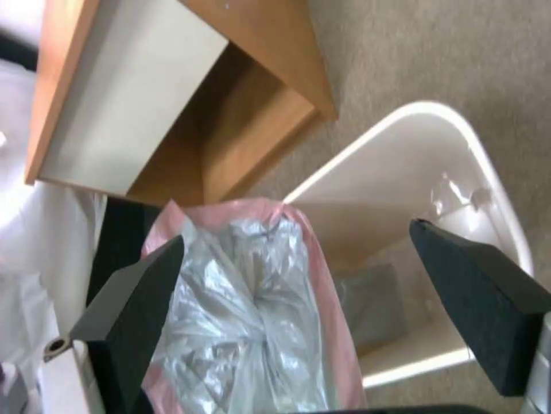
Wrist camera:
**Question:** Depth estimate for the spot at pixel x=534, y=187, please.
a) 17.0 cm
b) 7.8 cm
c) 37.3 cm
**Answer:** c)

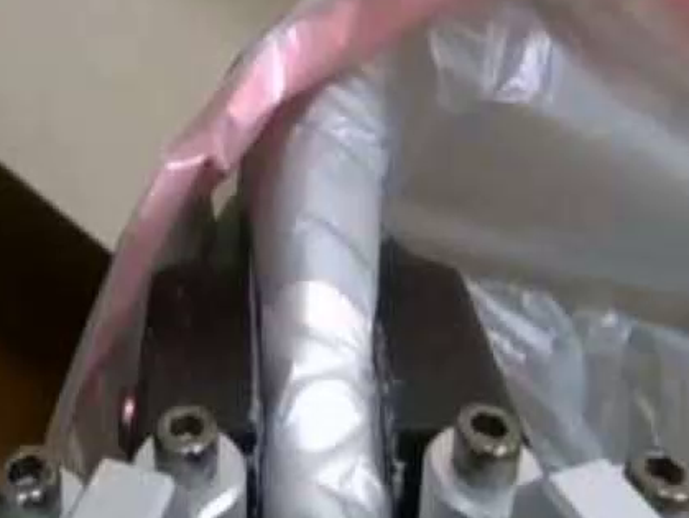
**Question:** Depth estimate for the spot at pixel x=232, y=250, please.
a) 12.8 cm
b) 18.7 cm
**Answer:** a)

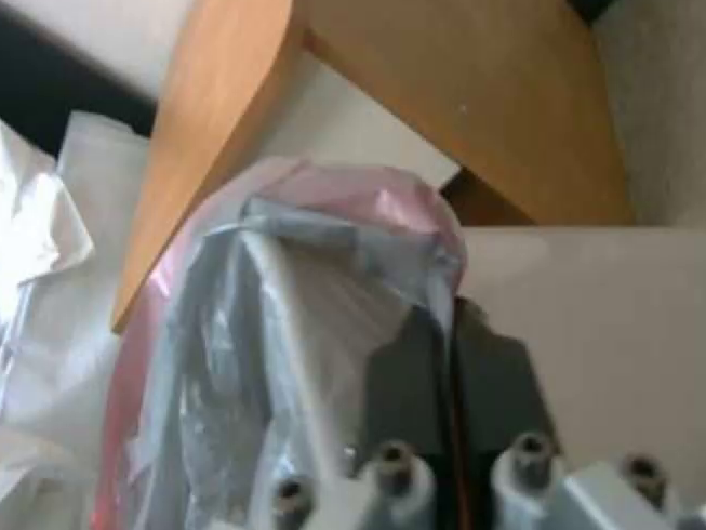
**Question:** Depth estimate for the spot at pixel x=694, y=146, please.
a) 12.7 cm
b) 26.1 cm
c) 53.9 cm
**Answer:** c)

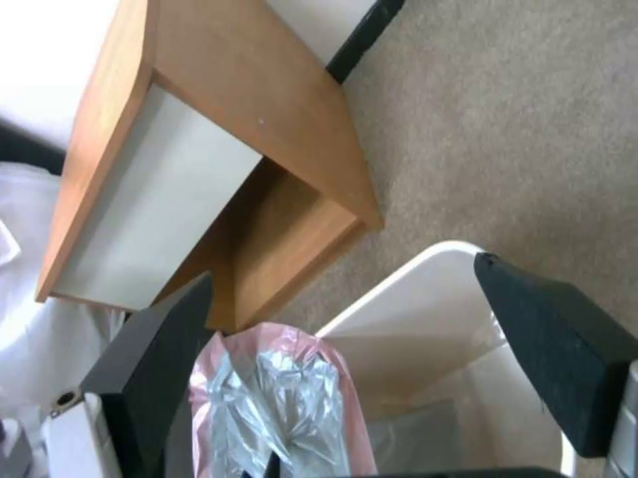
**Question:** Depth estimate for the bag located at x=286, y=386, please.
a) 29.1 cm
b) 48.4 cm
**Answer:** a)

